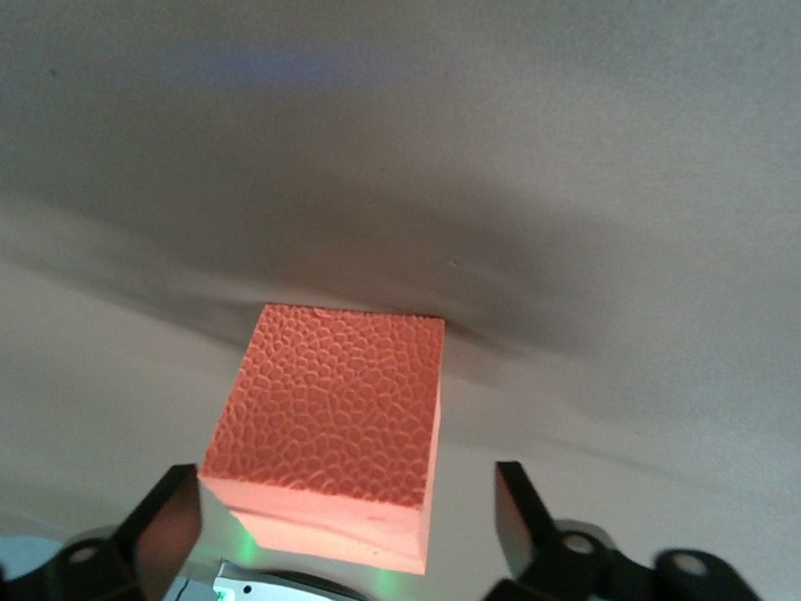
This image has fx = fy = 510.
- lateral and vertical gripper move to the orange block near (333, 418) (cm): 0.2 left and 2.7 up
